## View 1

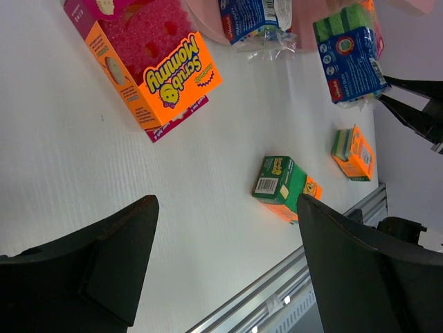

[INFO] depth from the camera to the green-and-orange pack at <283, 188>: 0.394 metres
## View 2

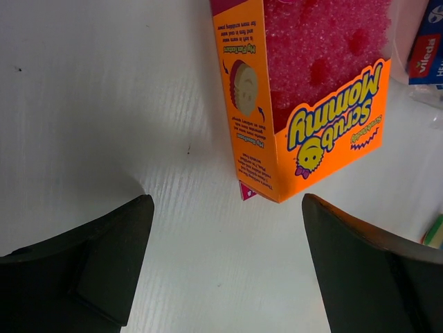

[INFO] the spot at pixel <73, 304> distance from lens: 0.074 metres
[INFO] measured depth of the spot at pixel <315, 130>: 0.152 metres
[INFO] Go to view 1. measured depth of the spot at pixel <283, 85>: 0.473 metres
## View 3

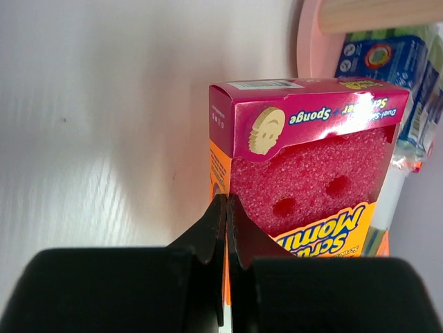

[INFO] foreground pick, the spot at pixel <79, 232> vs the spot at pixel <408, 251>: the spot at pixel <79, 232>
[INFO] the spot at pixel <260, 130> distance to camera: 0.123 metres
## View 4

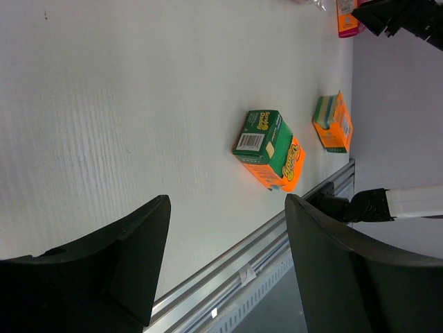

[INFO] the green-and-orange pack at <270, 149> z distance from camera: 0.348 metres
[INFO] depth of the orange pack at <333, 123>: 0.531 metres
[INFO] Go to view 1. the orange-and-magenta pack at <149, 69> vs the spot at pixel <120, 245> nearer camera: the spot at pixel <120, 245>
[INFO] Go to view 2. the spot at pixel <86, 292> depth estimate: 0.081 metres
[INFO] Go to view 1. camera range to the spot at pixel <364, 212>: 0.720 metres
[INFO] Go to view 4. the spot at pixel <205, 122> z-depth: 0.320 metres
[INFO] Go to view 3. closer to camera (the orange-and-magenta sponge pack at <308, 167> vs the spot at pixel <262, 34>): the orange-and-magenta sponge pack at <308, 167>
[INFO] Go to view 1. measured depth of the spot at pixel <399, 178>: 0.793 metres
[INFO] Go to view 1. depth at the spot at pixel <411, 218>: 0.799 metres
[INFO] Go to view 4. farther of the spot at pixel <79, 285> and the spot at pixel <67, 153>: the spot at pixel <67, 153>
